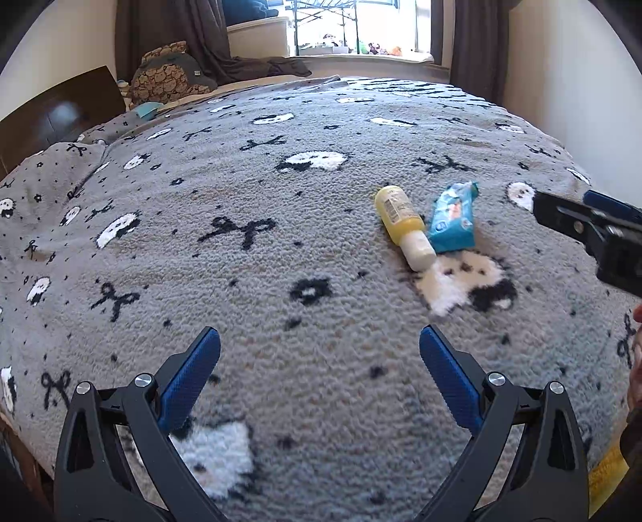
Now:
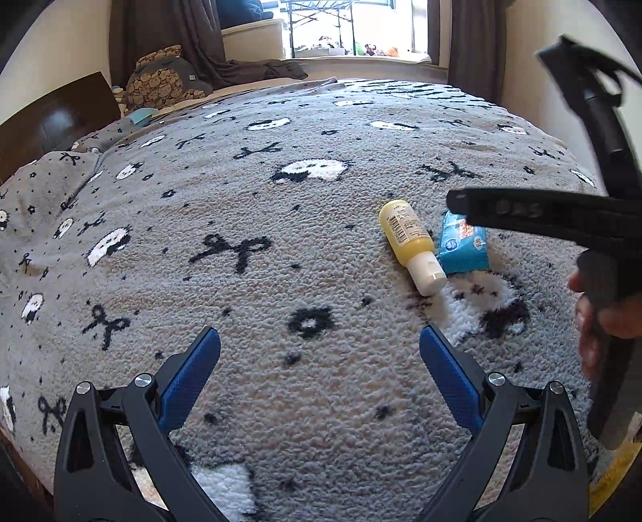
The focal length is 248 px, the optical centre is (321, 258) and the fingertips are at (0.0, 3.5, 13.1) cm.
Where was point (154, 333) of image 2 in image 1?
[163, 304]
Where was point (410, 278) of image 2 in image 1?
[402, 255]
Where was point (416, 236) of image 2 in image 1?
[408, 216]
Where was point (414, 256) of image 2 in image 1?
[405, 234]
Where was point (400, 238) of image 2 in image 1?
[393, 219]
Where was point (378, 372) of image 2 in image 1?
[371, 334]
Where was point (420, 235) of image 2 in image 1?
[411, 215]
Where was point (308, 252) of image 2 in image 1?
[309, 232]
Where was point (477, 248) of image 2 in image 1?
[464, 228]
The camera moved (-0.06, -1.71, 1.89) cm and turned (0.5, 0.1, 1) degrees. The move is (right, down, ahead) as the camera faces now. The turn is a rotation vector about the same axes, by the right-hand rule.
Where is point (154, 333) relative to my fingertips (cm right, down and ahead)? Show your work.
Match in image 1: (163, 304)
Lens distortion: too large to triangulate
Depth by eye ≈ 15.9 cm
Right of the camera ≈ -13.5 cm
Down from the camera ≈ 6.1 cm
From the fingertips = (right, down, depth) - fingertips = (-13.5, 6.1, 15.9) - (0.0, 3.5, 13.1) = (-13.5, 2.6, 2.8) cm
Between the fingers? no
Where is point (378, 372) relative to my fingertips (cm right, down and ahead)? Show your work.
Match in image 1: (371, 334)
Lens distortion: too large to triangulate
Depth by eye ≈ 13.4 cm
Right of the camera ≈ 3.4 cm
Down from the camera ≈ 6.8 cm
From the fingertips = (right, down, depth) - fingertips = (3.4, 6.8, 13.4) - (0.0, 3.5, 13.1) = (3.4, 3.3, 0.3) cm
Between the fingers? no
